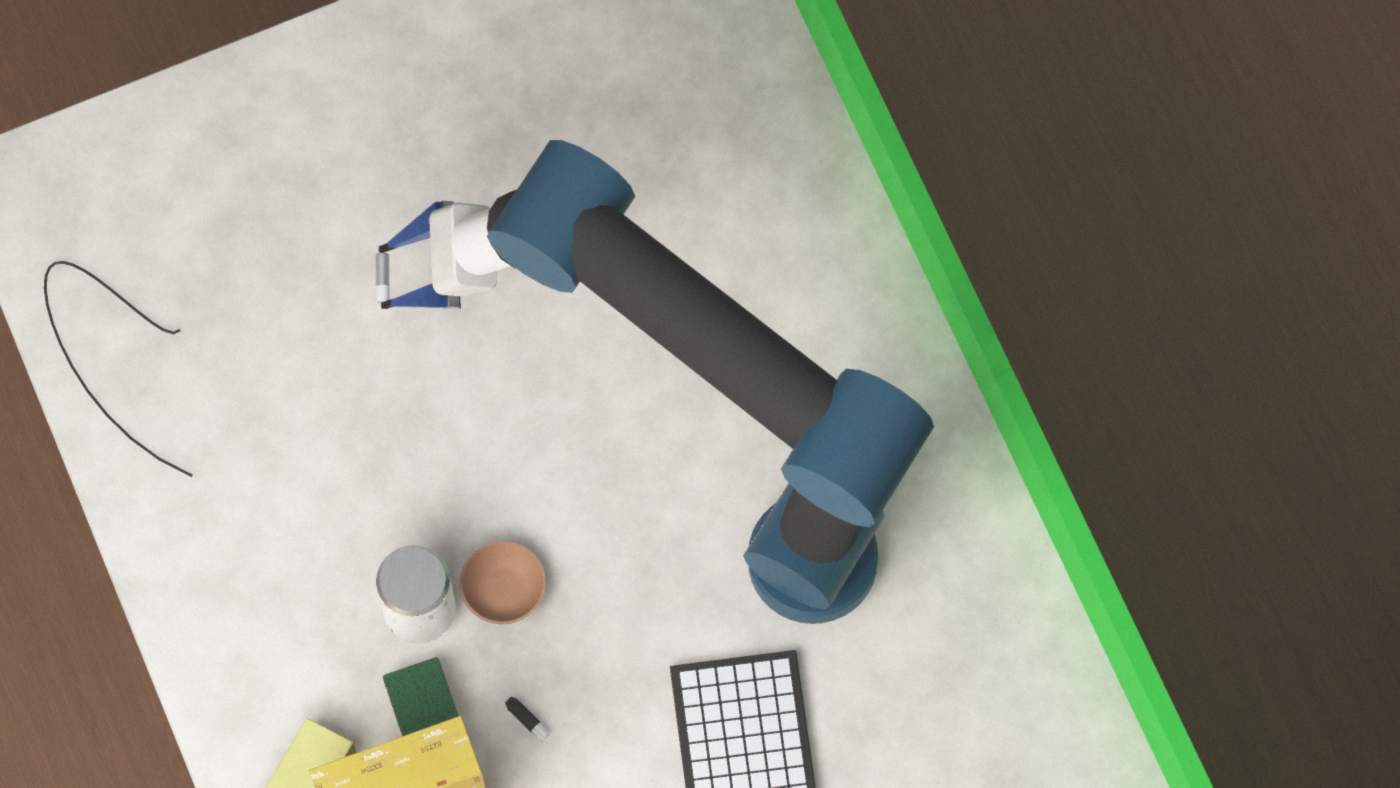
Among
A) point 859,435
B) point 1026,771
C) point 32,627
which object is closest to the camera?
point 859,435

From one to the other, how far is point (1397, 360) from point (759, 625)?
1.17m

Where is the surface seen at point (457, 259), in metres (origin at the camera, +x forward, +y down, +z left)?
(4.384, -0.133, 0.239)

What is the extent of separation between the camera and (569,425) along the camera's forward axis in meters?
4.62

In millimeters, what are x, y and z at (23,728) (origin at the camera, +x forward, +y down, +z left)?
(5235, 394, 796)

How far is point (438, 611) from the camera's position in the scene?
4.46 m

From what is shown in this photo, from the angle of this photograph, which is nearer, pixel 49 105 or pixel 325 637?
pixel 325 637

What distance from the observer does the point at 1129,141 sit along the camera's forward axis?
17.919 feet

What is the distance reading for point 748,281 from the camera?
466.9cm

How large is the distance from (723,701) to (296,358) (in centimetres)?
58.2

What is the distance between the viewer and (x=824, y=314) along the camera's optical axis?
465.7cm

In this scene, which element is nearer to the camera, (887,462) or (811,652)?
(887,462)

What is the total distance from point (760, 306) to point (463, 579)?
1.414 ft

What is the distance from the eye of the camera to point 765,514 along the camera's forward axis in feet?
14.94

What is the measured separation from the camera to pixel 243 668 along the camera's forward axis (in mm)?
4539

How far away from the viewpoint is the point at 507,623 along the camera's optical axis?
14.848 feet

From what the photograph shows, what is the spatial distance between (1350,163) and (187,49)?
1.44 metres
